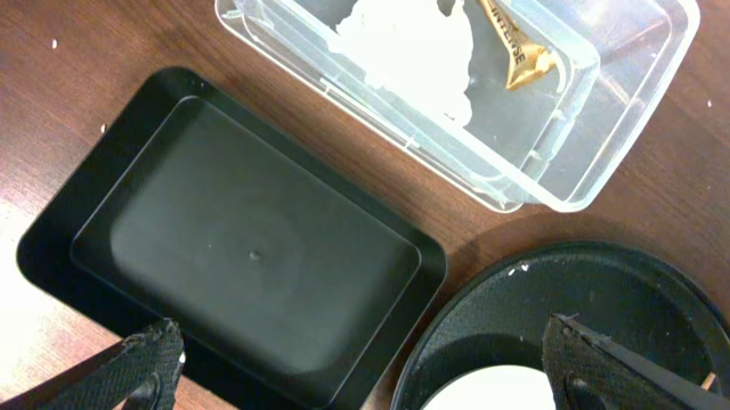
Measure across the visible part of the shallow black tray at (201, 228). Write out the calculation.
Real span ≈ 28.1 cm
Edge pixels: (86, 158), (386, 366)
Span in the image = √((386 − 86)² + (366 − 158)²) = 365 px
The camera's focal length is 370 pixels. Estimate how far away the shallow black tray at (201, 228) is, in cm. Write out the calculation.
Distance = focal length × real span ÷ span in the image = 370 × 28.1 ÷ 365 = 28.5 cm
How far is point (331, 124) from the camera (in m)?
0.325
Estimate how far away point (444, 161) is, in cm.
33.1
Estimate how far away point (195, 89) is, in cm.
30.3
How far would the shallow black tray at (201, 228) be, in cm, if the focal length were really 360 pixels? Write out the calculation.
Distance = focal length × real span ÷ span in the image = 360 × 28.1 ÷ 365 = 27.7 cm
